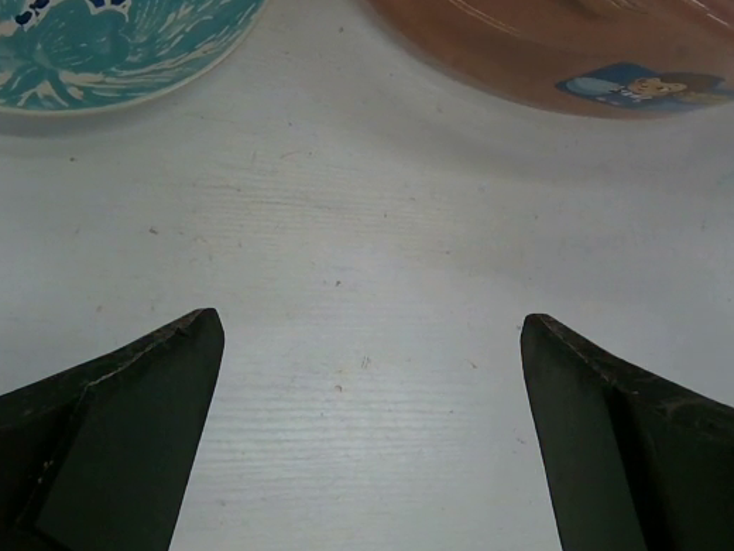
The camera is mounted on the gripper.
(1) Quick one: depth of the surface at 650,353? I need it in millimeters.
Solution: approximately 366 mm
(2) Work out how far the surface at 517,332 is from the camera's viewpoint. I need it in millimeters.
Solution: approximately 332 mm
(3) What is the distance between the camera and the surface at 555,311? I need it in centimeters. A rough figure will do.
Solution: approximately 34 cm
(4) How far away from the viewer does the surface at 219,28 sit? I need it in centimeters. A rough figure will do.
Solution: approximately 26 cm
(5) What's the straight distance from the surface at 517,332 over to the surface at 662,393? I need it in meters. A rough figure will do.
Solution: approximately 0.25 m
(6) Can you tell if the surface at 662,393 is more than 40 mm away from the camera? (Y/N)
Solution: Y
